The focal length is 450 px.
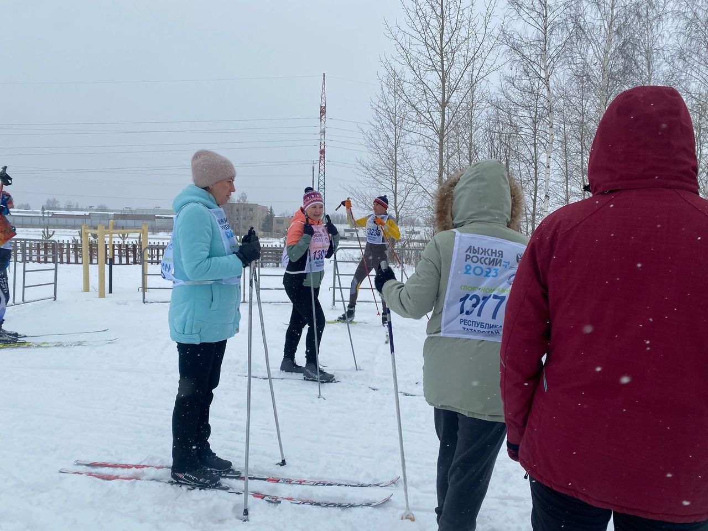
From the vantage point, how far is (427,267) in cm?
203

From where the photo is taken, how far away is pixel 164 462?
3.04 meters

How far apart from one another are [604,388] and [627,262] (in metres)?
0.33

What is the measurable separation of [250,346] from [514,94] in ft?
43.3

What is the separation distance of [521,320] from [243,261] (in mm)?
1787

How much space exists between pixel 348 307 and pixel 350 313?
0.18 meters

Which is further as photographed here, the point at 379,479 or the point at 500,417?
the point at 379,479

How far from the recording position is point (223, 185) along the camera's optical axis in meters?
2.85

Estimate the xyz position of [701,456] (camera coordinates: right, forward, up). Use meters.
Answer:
(0.87, 1.13, -0.48)

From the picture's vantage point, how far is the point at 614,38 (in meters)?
12.3

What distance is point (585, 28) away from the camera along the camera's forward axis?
12.0m

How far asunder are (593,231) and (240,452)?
2.89 meters

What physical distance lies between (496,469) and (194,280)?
2.35 meters

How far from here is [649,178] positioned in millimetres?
1184

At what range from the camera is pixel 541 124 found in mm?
14195

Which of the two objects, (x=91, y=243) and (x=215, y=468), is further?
(x=91, y=243)

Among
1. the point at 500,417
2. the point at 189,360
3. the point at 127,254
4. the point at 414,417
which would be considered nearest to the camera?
the point at 500,417

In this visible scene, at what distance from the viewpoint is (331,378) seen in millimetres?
4844

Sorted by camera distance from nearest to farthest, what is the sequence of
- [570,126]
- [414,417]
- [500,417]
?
[500,417]
[414,417]
[570,126]

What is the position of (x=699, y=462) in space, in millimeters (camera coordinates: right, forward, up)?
(866, 1130, -493)

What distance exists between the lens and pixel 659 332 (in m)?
1.11

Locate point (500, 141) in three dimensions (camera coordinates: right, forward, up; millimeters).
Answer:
(5184, 15938, 4364)
